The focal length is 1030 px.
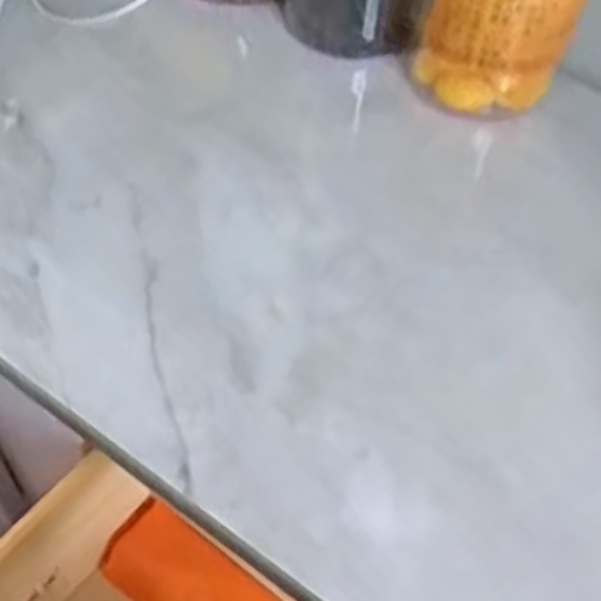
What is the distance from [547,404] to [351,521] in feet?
0.373

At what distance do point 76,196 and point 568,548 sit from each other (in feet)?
0.967

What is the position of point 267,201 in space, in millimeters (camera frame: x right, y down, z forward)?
(-18, -52, 559)

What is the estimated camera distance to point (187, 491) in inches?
17.51

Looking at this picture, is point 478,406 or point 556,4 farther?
point 556,4

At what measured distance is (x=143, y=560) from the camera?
1.913ft

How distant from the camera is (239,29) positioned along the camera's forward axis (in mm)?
652

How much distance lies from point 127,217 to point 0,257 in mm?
70

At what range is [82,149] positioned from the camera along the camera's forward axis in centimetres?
56.1

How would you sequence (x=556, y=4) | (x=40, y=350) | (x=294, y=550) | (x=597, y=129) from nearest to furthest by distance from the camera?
(x=294, y=550) < (x=40, y=350) < (x=556, y=4) < (x=597, y=129)

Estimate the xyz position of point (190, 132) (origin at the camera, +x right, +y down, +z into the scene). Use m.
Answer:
(-0.062, -0.093, 0.582)

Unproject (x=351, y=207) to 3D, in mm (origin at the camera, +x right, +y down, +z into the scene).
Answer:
(26, -49, 570)

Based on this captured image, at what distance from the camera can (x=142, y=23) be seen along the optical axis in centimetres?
64.0

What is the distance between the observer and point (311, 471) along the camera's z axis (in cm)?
46.1

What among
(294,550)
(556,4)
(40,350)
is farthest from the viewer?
(556,4)

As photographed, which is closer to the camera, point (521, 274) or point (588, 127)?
point (521, 274)

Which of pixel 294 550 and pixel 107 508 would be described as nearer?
pixel 294 550

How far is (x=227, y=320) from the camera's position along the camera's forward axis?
504mm

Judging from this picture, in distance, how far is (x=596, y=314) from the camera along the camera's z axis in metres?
0.539

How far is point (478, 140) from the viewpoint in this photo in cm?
62.2

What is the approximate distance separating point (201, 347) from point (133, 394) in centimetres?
4.1

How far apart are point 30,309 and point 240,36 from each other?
242 millimetres

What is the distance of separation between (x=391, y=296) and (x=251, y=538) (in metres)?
0.154
